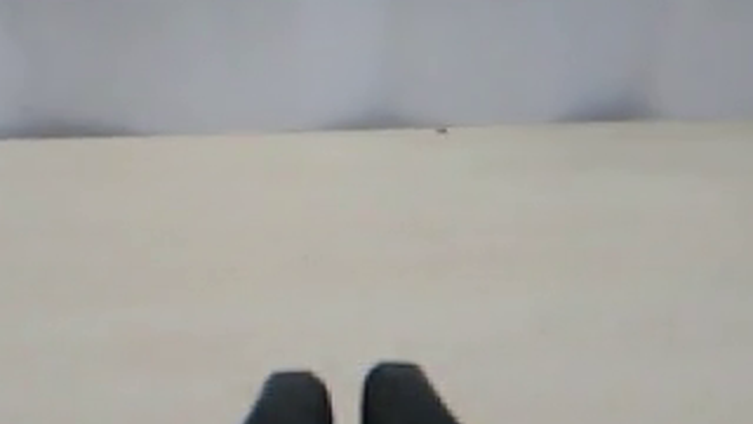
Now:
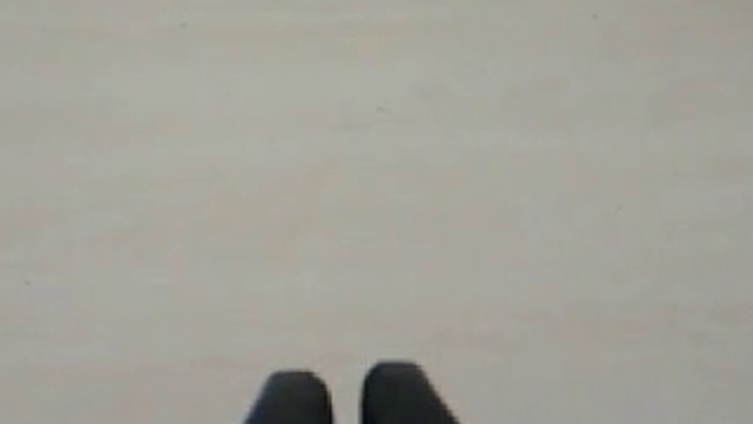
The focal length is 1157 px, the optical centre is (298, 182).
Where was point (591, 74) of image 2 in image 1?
[713, 308]
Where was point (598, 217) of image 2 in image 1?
out of view
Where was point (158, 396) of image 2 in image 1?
out of view
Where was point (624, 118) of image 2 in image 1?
[750, 355]
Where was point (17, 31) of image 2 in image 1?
[152, 267]
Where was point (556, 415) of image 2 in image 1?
out of view
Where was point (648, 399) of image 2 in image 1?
out of view
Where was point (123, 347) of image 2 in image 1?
out of view
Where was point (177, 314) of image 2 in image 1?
out of view
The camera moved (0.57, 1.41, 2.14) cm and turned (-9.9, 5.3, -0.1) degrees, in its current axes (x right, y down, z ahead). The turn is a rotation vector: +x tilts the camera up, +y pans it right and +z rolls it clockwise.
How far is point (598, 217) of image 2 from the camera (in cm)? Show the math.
Match in image 1: out of view, so can't triangulate
Estimated depth ≈ 46.0 cm
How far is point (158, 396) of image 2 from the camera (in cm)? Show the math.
Match in image 1: out of view, so can't triangulate
Estimated depth ≈ 36.7 cm
